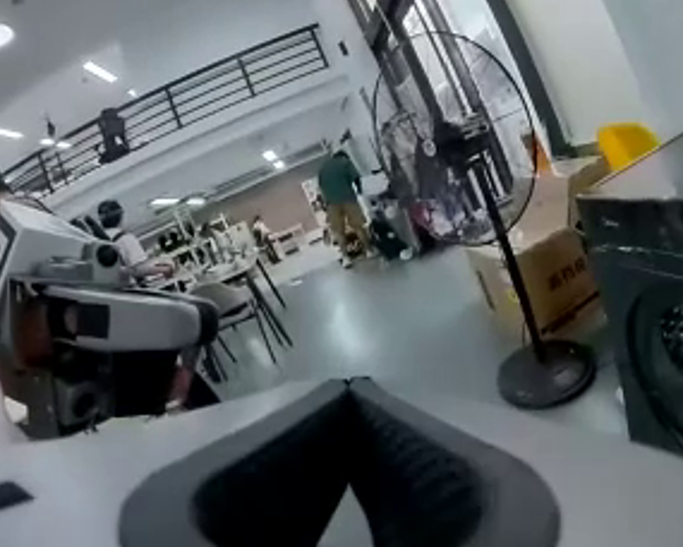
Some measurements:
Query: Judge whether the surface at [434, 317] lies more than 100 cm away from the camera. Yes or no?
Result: yes
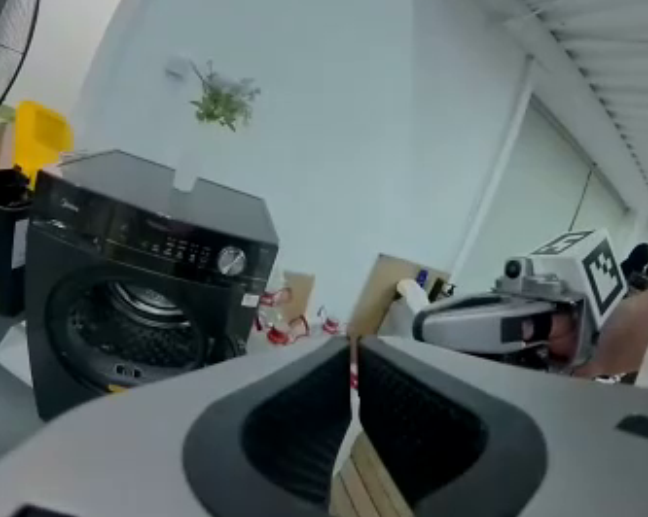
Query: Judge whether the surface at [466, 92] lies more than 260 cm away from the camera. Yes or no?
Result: no
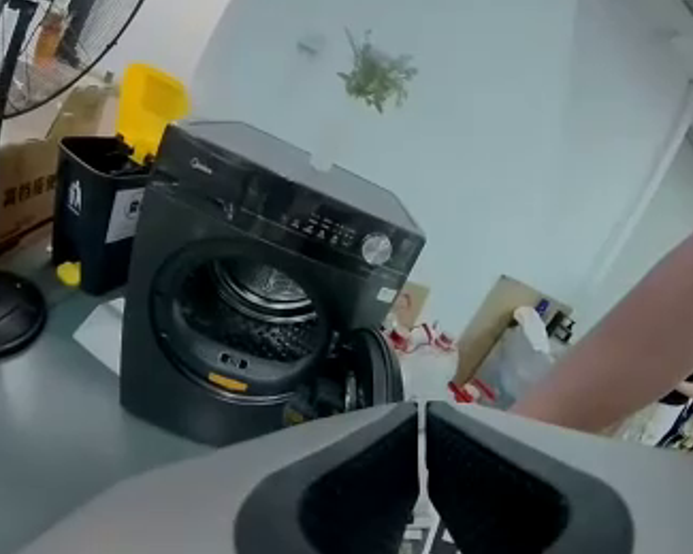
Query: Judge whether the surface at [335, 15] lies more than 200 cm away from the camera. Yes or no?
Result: no
